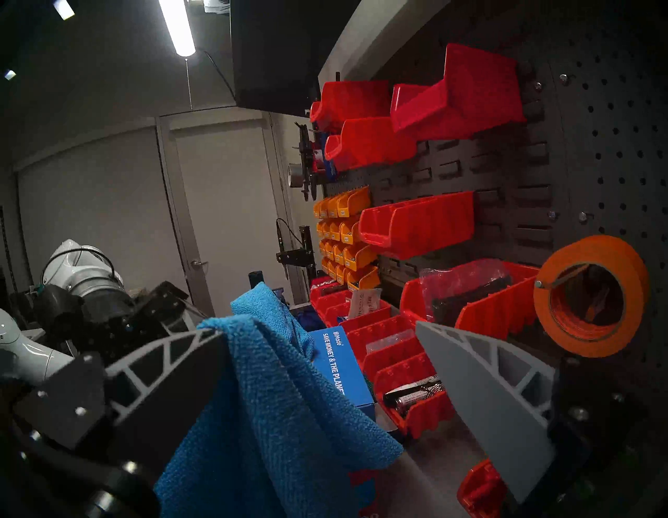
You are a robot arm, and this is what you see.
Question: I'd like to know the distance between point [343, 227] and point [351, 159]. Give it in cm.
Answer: roughly 32.3 centimeters

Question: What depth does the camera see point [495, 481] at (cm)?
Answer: It's roughly 20.3 centimeters from the lens.

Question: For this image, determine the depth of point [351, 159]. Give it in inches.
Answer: Point [351, 159] sits about 17.4 inches away.

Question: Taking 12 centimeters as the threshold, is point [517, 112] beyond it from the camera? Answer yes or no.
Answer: yes

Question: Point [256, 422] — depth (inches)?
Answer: 3.6 inches, roughly.

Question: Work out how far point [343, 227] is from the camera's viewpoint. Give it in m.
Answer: I'd estimate 0.754 meters.

